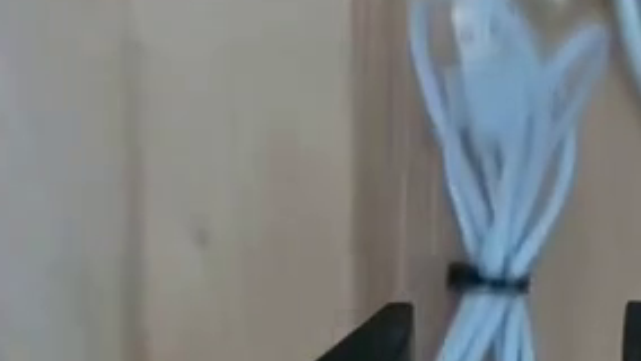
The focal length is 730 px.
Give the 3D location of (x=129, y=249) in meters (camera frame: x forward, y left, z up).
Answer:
(0.162, 0.039, -0.015)

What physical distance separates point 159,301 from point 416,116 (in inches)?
2.70

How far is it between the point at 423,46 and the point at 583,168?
48 millimetres

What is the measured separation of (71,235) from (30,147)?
0.78 inches

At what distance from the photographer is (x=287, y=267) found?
163mm

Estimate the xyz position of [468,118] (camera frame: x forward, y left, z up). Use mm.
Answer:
(161, -33, 14)

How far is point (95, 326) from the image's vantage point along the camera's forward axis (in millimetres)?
161

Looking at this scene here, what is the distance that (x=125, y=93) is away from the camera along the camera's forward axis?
0.164m

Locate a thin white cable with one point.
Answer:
(488, 215)

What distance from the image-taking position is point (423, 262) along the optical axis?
164 millimetres

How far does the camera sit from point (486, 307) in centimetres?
15.7

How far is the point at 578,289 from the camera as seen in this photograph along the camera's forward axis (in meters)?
0.165

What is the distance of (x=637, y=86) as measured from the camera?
0.553 ft

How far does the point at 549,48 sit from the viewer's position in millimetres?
168

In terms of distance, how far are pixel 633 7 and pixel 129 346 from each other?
0.134 m
